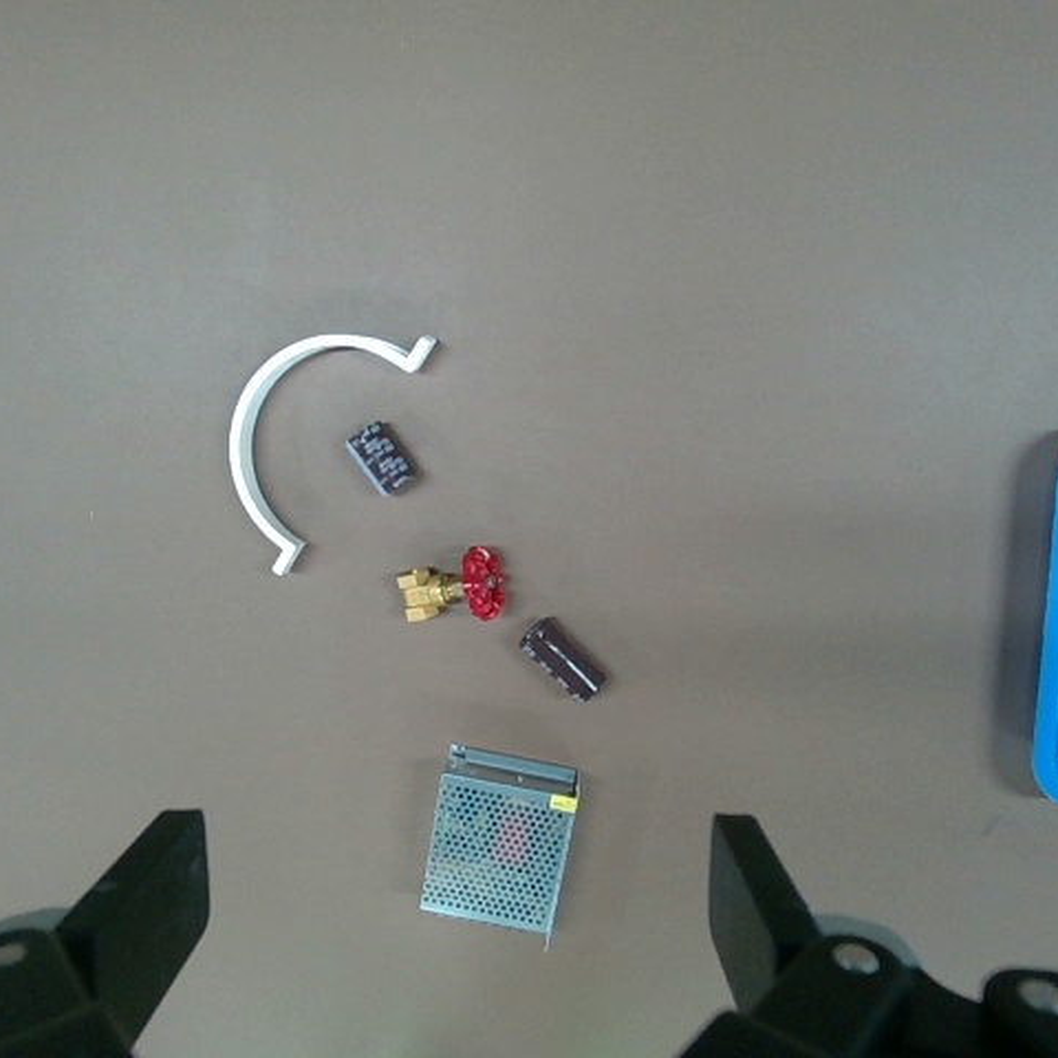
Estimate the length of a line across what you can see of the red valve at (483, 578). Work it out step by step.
Real size ≈ 5.0 cm
Opposite edges: (483, 547), (483, 620)
Size in the image = 620 - 547 = 73 px
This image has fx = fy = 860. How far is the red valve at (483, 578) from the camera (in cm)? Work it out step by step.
Depth = focal length × real size / size in the image = 860 × 5.0 / 73 = 58.9 cm
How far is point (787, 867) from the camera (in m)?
0.640
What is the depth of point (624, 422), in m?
0.600
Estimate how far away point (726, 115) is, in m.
0.566
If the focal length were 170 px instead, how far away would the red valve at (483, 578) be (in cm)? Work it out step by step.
Depth = focal length × real size / size in the image = 170 × 5.0 / 73 = 11.6 cm
